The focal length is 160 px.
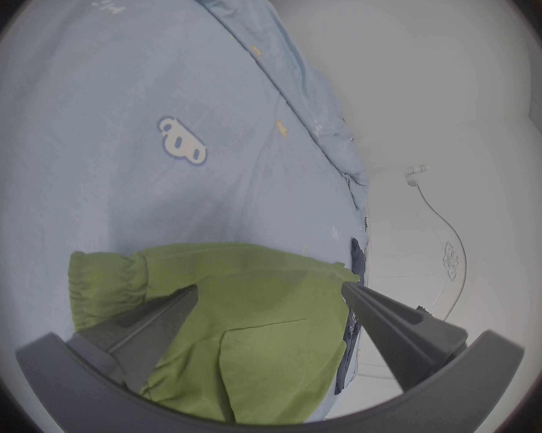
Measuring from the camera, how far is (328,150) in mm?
451

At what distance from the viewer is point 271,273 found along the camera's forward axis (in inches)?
6.34

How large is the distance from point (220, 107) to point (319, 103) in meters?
0.331

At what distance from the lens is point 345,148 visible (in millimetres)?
502

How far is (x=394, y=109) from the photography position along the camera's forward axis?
0.974 metres

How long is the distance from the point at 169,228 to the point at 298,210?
207 millimetres

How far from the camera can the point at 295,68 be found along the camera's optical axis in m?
0.289

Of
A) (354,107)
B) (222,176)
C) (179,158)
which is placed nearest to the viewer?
(179,158)

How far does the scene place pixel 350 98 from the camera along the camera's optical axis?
3.424 feet

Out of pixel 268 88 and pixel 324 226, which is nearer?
pixel 268 88

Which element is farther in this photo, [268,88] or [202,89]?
[268,88]

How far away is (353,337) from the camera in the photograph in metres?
0.530

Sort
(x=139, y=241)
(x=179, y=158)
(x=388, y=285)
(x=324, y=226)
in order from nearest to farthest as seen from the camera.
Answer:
(x=139, y=241) < (x=179, y=158) < (x=324, y=226) < (x=388, y=285)

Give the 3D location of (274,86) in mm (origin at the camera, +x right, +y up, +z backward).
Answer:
(9, 279, -276)

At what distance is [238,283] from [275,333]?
0.277ft

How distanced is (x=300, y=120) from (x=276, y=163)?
212 mm

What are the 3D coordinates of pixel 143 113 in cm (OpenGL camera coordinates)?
(-10.5, 8.4, -9.1)

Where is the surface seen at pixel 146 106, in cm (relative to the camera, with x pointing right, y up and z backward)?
(-10.5, 9.2, -9.2)

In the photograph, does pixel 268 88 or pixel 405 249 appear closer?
pixel 268 88

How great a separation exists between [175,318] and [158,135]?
0.133 m

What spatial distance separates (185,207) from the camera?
4.71 inches

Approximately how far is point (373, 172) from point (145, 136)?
1495 mm

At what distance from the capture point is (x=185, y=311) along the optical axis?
0.249ft
